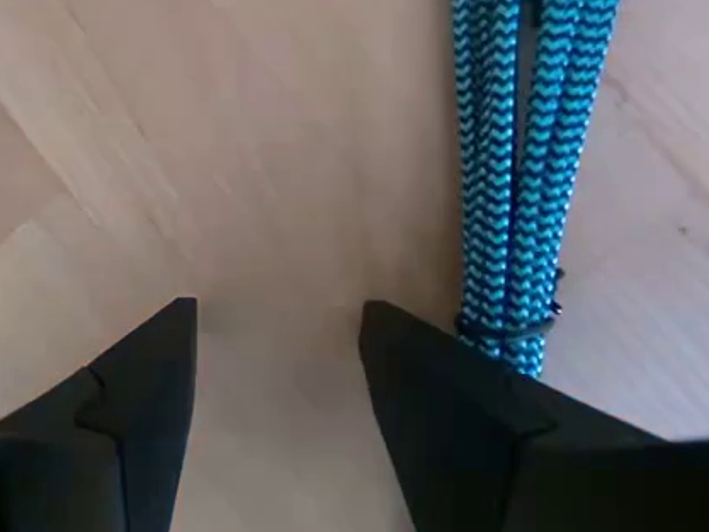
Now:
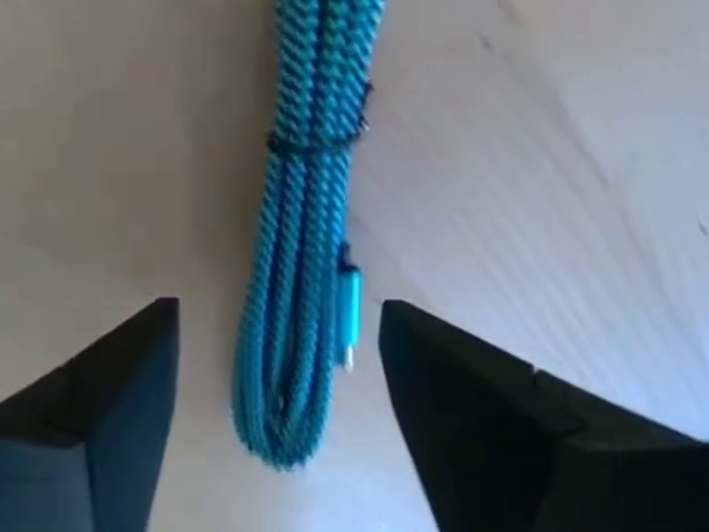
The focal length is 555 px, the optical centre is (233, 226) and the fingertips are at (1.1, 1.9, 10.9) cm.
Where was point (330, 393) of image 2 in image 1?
out of view
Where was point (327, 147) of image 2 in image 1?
[521, 330]
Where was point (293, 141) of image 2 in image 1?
[484, 322]
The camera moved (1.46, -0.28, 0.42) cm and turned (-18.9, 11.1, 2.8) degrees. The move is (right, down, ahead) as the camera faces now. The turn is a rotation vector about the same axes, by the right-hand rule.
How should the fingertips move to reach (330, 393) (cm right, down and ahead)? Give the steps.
Match in image 1: out of view, so can't triangulate
Depth by eye ≈ 12.6 cm
Right of the camera = (x − centre x) × depth ÷ focal length = (330 − 233) × 12.6 ÷ 555 = 2.2 cm
Down from the camera = (y − centre y) × depth ÷ focal length = (393 − 226) × 12.6 ÷ 555 = 3.8 cm
From the fingertips = (right, down, depth) − fingertips = (2.2, 3.8, 12.6) − (1.1, 1.9, 10.9) = (1.1, 1.9, 1.7) cm
Between the fingers? no
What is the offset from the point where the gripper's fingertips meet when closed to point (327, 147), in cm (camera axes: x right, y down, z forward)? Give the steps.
Match in image 1: (521, 330)
Lens distortion: small
With the camera's turn undone = (521, 330) rotated by (18.9, -11.1, -2.8) degrees = (394, 133)
Parallax in x = 394 − 327 = 67 px
Pixels from centre = 394 − 233 = 161 px
Depth = (focal length × move right − pixels from centre × move ahead) ÷ parallax = (555 × 1.46 − 161 × 0.42) ÷ 67 = (810.3 − 67.62) ÷ 67 = 742.68 ÷ 67 = 11.1 cm
Right of the camera = (x − centre x) × depth ÷ focal length = (327 − 233) × 11.1 ÷ 555 = 1.9 cm
Down from the camera = (y − centre y) × depth ÷ focal length = (147 − 226) × 11.1 ÷ 555 = -1.6 cm
From the fingertips = (right, down, depth) − fingertips = (1.9, -1.6, 11.1) − (1.1, 1.9, 10.9) = (0.8, -3.5, 0.2) cm
Between the fingers? no
